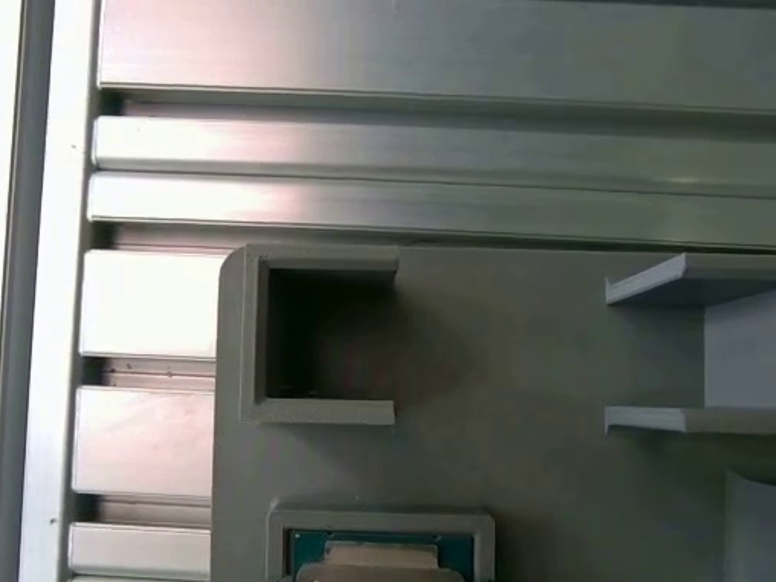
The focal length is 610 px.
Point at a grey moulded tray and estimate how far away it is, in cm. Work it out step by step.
Pixel: (766, 303)
Opposite edges: (718, 255), (718, 433)
Apparent size = 433 - 255 = 178 px
Actual size ≈ 3.8 cm
Distance = focal length · actual size / apparent size = 610 · 3.8 / 178 = 13.0 cm
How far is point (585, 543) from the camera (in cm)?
16.4
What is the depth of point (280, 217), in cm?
17.6
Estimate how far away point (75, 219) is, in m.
0.177
